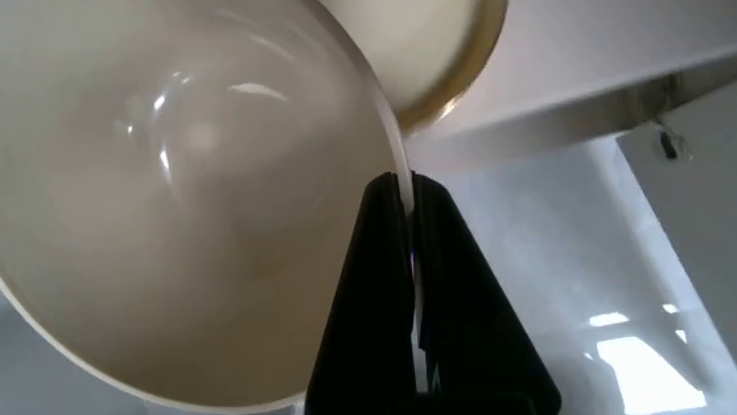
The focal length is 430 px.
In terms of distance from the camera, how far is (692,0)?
0.200 meters

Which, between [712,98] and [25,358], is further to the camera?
[25,358]

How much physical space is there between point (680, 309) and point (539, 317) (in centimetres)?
18.2

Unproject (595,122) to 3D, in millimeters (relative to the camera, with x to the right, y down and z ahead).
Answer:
(259, -98, 490)

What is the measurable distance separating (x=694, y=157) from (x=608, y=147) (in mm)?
248

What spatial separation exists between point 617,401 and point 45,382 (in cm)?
81.3

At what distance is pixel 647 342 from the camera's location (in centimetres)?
58.9

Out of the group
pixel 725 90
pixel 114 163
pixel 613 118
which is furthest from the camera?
pixel 613 118

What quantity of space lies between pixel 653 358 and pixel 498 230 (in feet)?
0.877

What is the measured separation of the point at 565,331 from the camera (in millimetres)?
615

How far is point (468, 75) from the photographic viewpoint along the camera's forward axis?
0.213 m

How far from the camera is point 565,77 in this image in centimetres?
21.6

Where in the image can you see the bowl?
(178, 189)

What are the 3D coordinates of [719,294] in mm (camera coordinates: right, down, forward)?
(348, 86, 425)

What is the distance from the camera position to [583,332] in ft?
1.999

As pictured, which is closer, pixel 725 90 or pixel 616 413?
pixel 725 90

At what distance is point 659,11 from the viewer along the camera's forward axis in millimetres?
203

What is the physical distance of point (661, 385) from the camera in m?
0.586
